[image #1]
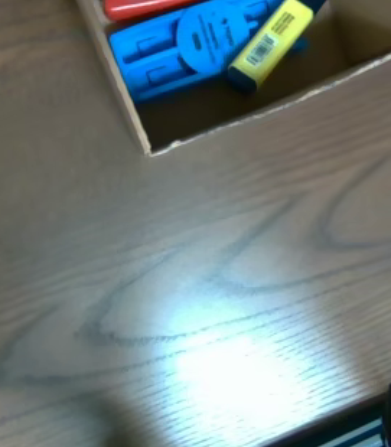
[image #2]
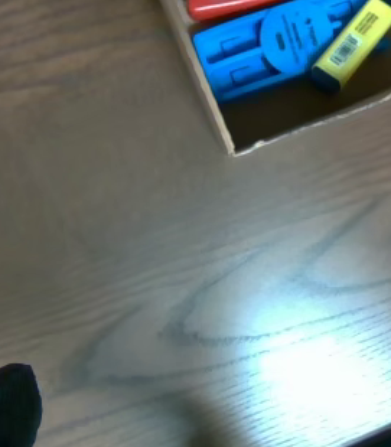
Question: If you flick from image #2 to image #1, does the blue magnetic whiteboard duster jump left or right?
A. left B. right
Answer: A

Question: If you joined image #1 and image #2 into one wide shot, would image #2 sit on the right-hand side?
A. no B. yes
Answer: A

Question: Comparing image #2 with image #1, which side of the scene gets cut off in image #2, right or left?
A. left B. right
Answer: B

